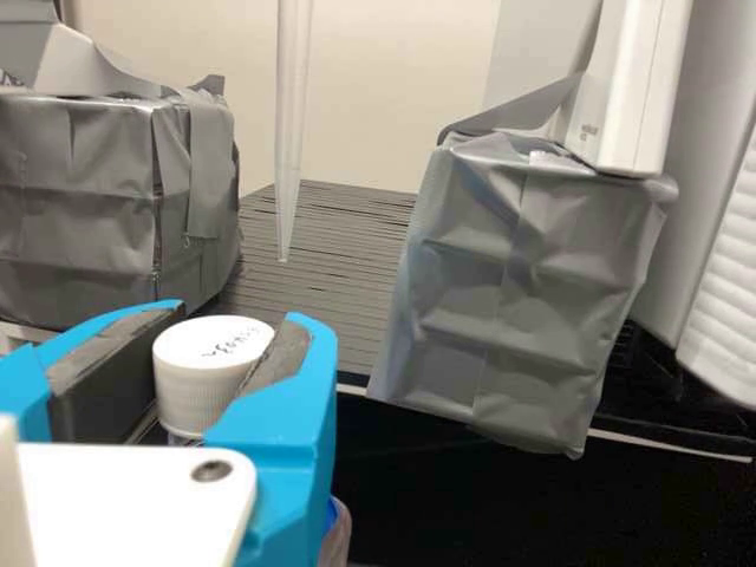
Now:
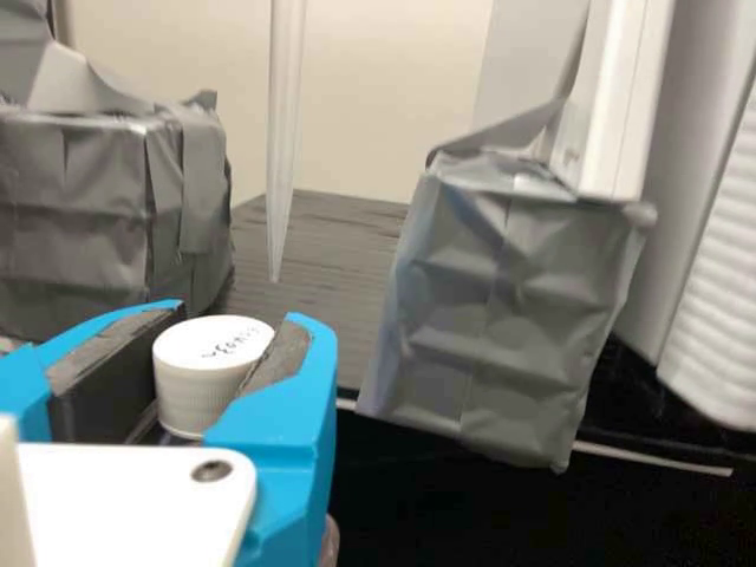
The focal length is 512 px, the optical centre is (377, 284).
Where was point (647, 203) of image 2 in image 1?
[669, 178]
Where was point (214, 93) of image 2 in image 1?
[221, 78]
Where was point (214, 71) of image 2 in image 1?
[221, 62]
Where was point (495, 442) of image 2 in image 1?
[508, 427]
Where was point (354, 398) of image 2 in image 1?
[365, 384]
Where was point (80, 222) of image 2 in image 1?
[88, 205]
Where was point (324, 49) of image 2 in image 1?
[332, 38]
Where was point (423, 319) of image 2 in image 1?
[435, 301]
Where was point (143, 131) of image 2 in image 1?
[149, 110]
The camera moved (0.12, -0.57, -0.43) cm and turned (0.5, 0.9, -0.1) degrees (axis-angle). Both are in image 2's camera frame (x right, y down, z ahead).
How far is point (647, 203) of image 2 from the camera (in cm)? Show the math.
In image 1: (669, 178)
Lens distortion: small
With the camera's turn undone = (669, 178) rotated by (-0.5, -0.9, 0.1) degrees = (658, 184)
Parallax in y = 184 - 203 = -19 px
Pixels from centre = 184 - 284 = -100 px
Depth = (focal length * move down - pixels from centre * move ahead) / parallax = (512 * (-0.57) - (-100) * (-0.43)) / (-19) = (-291.84 - 43) / (-19) = -334.84 / (-19) = 17.6 cm
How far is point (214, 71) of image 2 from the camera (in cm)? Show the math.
In image 1: (221, 62)
Lens distortion: small
With the camera's turn undone = (221, 62) rotated by (-0.5, -0.9, 0.1) degrees = (213, 66)
Parallax in y = 66 - 71 = -5 px, too small to triangulate
Estimated depth ~ 81.0 cm
